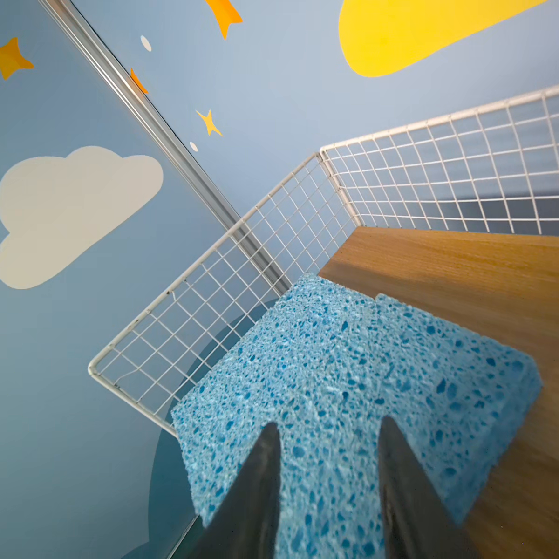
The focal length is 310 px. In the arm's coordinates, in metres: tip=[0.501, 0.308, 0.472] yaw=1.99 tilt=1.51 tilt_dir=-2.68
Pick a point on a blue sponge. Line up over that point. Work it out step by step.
Blue sponge: pixel (343, 359)
Where the gripper would land: (356, 476)
Gap right in the picture ≈ 0.000 m
Gap up in the picture ≈ 0.046 m
Picture right, in the arm's axes = (cos(yaw), sin(yaw)) = (cos(1.99), sin(1.99)) = (-0.407, 0.913)
Picture up, in the arm's axes = (-sin(yaw), cos(yaw)) = (-0.913, -0.407)
Move = gap right × picture right + gap up × picture up = 0.000 × (-0.407, 0.913) + 0.046 × (-0.913, -0.407) = (-0.042, -0.019) m
Goal = tip + move = (0.501, 0.308) + (-0.042, -0.019) = (0.459, 0.289) m
Distance to move = √((-0.042)² + (-0.019)²) = 0.046 m
Already lined up (within 0.02 m)? 0.046 ≥ 0.02, so no
